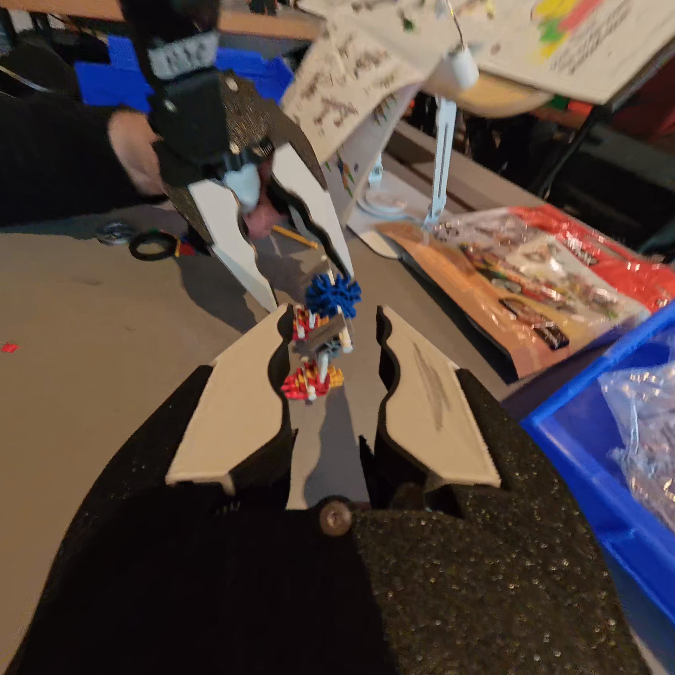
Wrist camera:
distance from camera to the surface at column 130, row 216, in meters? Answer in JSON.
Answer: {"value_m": 0.336}
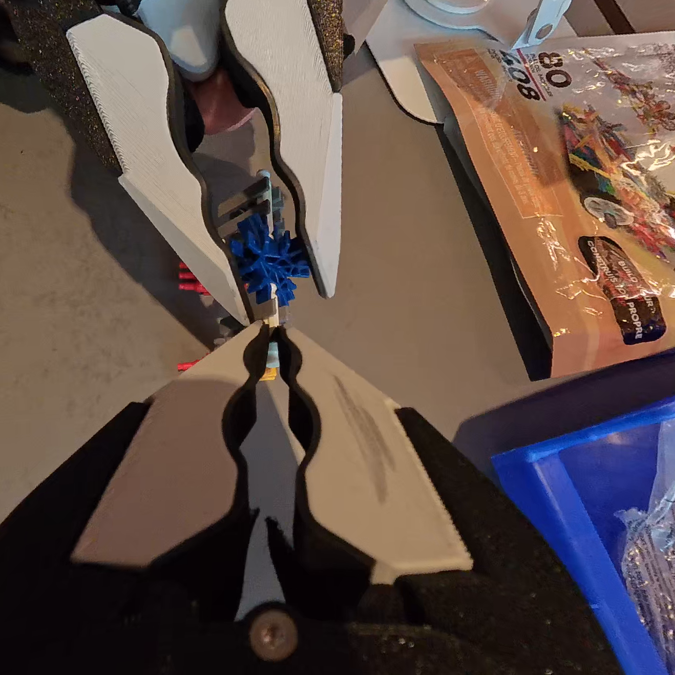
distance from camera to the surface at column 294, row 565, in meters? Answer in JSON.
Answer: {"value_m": 0.188}
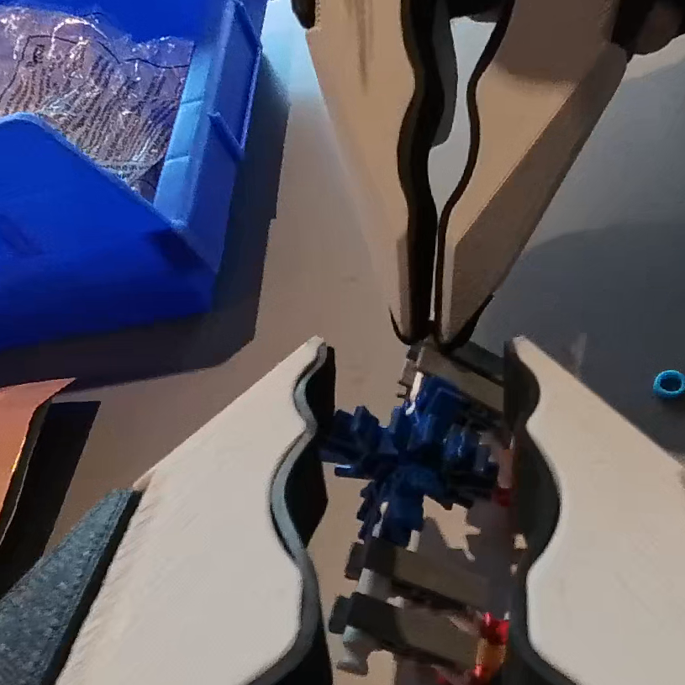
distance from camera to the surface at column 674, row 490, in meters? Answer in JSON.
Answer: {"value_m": 0.086}
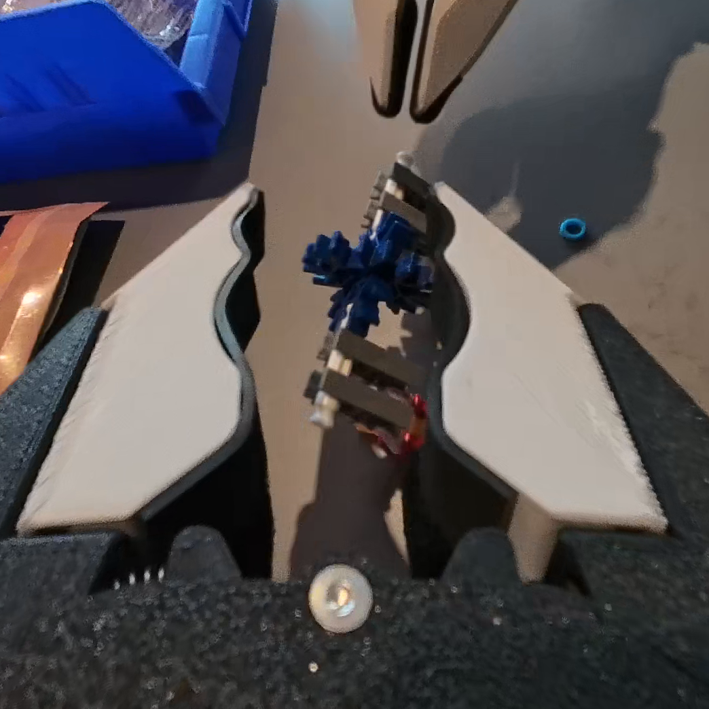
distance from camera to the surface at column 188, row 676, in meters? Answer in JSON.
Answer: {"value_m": 0.053}
